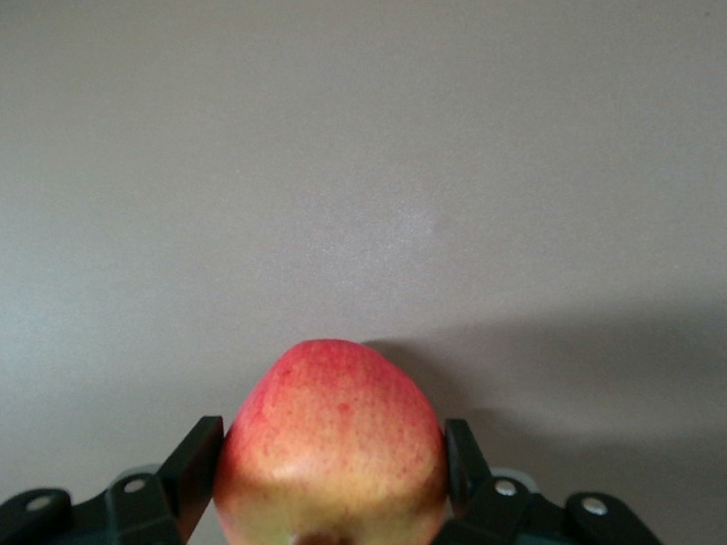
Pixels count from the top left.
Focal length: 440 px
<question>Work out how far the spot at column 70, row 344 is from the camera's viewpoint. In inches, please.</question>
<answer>About 9.6 in from the camera.</answer>
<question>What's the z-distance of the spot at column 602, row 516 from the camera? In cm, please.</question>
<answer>Roughly 9.6 cm.</answer>
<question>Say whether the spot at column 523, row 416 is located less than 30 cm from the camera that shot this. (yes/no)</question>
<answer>yes</answer>
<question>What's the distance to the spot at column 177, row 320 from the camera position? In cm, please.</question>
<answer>It's 22.2 cm away.</answer>
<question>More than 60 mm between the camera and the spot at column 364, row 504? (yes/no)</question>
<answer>yes</answer>
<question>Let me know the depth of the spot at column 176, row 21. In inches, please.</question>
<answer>Somewhere near 9.0 in.</answer>
